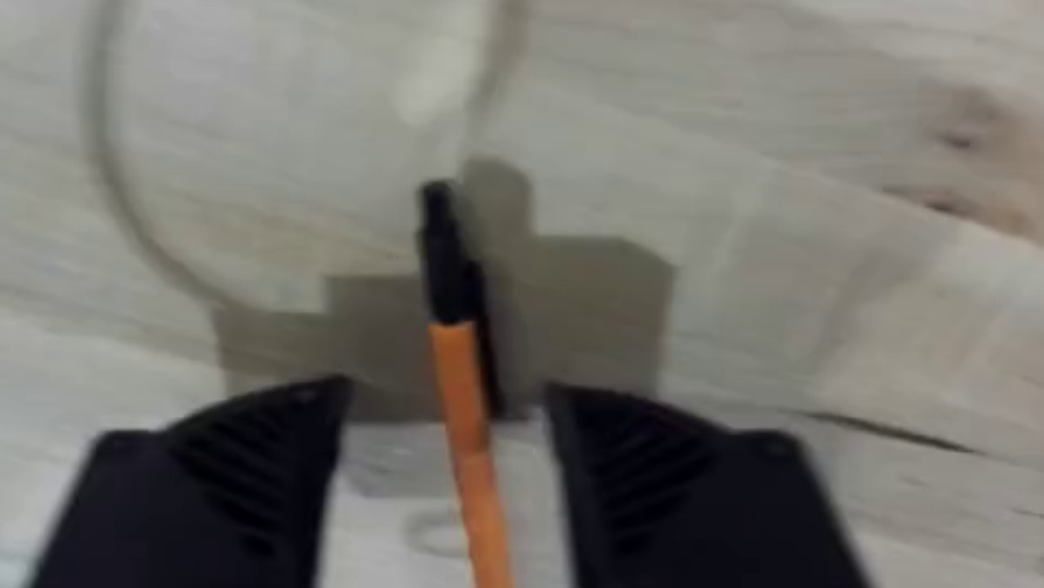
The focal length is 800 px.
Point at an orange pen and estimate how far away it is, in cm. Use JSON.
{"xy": [455, 287], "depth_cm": 18.3}
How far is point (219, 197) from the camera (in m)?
0.182
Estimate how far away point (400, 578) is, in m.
0.244
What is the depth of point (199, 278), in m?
0.192
